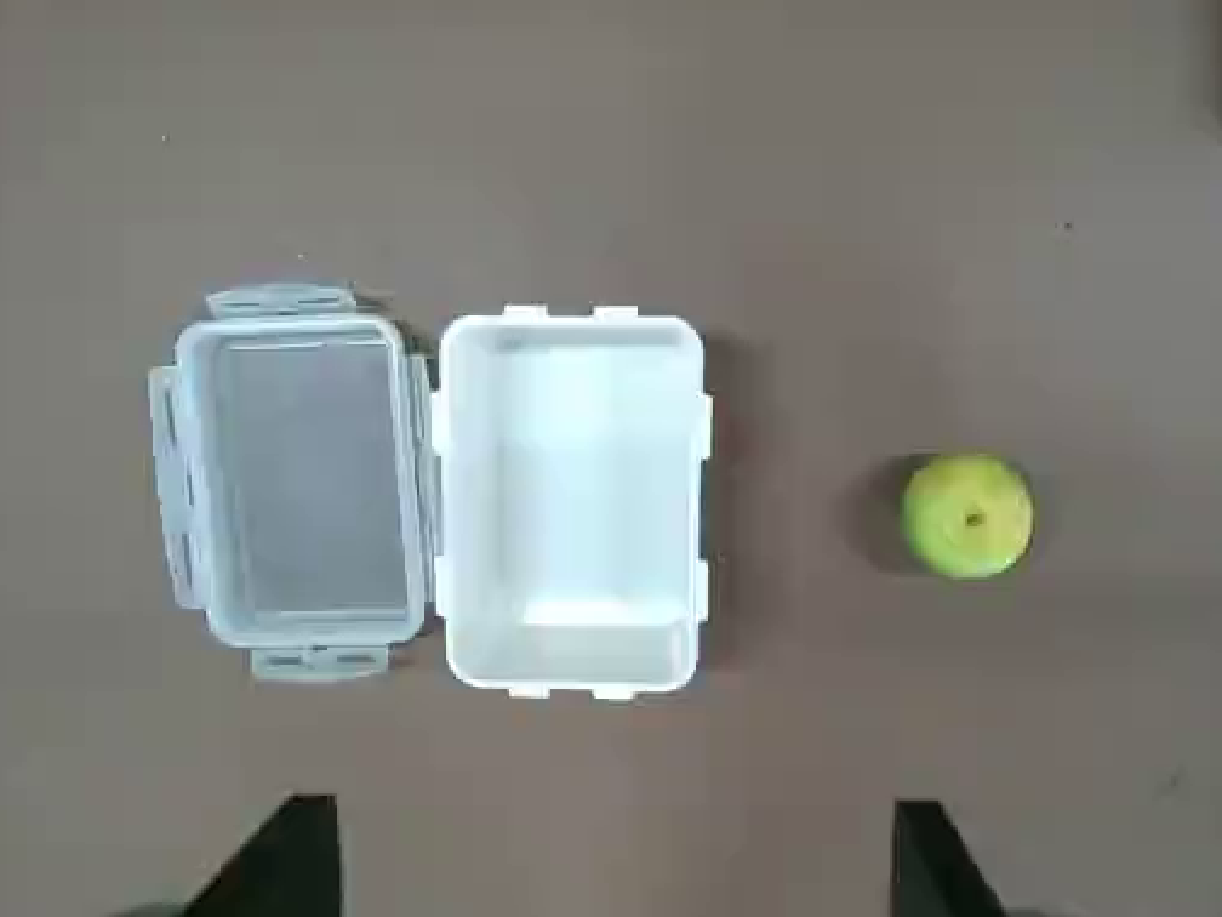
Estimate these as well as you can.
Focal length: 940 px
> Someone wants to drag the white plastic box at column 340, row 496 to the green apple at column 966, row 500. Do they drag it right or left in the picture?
right
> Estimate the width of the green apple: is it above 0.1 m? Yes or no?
no
